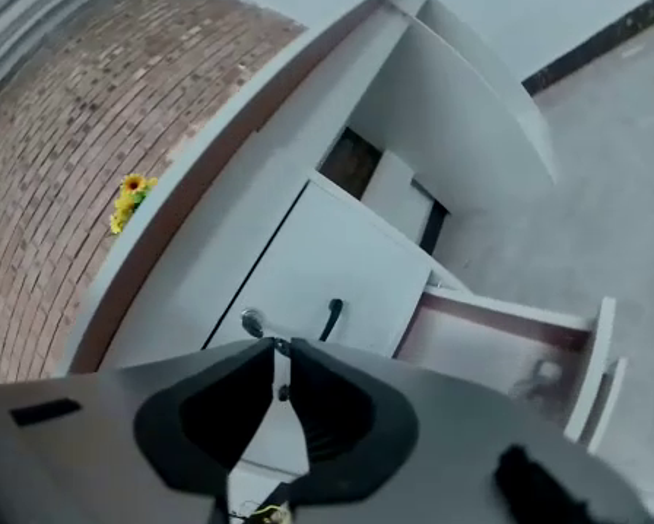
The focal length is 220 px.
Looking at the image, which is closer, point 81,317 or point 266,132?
point 81,317

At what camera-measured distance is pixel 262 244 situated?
0.667 feet

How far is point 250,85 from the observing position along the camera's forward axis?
13.8cm

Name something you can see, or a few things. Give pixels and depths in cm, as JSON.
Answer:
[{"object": "black handle", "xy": [332, 318], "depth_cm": 21.6}, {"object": "round lock", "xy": [253, 327], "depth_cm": 17.9}]

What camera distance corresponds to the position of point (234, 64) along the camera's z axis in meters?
0.673

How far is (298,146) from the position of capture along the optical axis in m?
0.232

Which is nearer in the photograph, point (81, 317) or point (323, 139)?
point (81, 317)

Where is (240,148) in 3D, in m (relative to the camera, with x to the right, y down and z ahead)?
(-0.086, -0.116, 0.193)

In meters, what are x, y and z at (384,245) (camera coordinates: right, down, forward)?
(0.067, -0.018, 0.257)

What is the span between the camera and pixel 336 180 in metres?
0.846

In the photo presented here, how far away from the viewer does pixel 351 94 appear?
0.264m

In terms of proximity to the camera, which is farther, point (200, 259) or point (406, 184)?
point (406, 184)

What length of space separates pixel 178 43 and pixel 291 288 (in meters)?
1.245

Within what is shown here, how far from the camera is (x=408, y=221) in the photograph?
893 mm

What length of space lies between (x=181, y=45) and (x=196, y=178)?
1.138m

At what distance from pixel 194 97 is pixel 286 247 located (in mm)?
885

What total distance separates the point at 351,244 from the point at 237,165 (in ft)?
0.477

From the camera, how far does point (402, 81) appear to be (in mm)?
496
